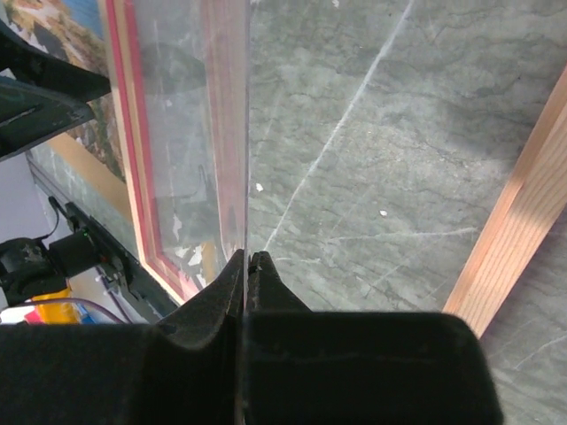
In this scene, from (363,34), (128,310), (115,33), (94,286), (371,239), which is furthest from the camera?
(94,286)

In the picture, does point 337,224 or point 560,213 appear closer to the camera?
point 560,213

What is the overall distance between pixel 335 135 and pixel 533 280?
0.12 meters

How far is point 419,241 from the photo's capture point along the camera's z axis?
0.20 meters

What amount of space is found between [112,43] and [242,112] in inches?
5.77

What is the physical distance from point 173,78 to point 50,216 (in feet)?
2.15

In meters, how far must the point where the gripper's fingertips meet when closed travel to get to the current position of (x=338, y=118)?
0.10

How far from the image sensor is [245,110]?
9.42 inches

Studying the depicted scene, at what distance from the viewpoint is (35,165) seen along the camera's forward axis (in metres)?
0.73

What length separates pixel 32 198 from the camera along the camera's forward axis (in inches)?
31.22

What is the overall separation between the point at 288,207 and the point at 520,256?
0.468 feet

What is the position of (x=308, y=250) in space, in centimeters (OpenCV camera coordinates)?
(1.7, 2.6, 26.5)

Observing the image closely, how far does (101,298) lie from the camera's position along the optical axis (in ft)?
2.36

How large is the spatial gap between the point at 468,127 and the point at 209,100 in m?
0.18

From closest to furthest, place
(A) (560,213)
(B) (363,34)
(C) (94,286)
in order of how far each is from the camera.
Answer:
(A) (560,213), (B) (363,34), (C) (94,286)

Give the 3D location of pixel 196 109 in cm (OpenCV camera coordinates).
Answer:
(-6.7, -7.9, 29.1)

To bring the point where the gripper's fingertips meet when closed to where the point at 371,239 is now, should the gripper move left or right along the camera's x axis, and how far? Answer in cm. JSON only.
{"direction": "right", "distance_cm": 6.2}

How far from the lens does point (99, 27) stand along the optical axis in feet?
1.11

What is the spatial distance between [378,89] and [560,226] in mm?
95

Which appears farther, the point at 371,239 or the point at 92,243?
the point at 92,243

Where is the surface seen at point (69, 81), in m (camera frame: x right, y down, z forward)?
(-0.201, -0.123, 0.349)

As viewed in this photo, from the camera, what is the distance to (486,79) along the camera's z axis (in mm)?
152

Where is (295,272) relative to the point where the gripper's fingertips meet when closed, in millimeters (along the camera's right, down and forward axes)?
(20, 26, 136)

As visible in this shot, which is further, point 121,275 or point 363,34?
point 121,275

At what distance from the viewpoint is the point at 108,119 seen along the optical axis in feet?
1.31

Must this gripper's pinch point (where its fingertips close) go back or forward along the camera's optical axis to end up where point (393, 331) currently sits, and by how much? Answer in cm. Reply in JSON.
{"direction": "back", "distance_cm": 11.6}

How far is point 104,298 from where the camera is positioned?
708 millimetres
